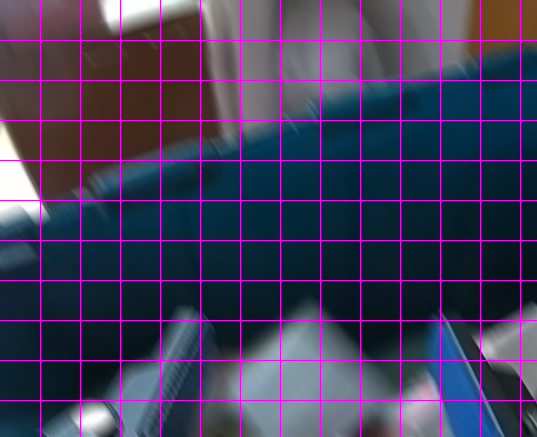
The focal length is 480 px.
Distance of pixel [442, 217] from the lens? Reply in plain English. It's 32.1 cm away.
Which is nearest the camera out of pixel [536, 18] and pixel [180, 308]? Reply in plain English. Pixel [180, 308] is in front.
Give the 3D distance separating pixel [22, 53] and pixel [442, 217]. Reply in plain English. ~117.5 cm
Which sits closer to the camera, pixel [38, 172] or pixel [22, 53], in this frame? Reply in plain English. Pixel [22, 53] is in front.
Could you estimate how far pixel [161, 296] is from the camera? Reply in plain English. I'd say 26.0 cm.
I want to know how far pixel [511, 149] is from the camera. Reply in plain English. Approximately 31.3 cm.
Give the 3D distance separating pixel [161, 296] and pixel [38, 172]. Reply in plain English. Somewhere around 123.5 cm.
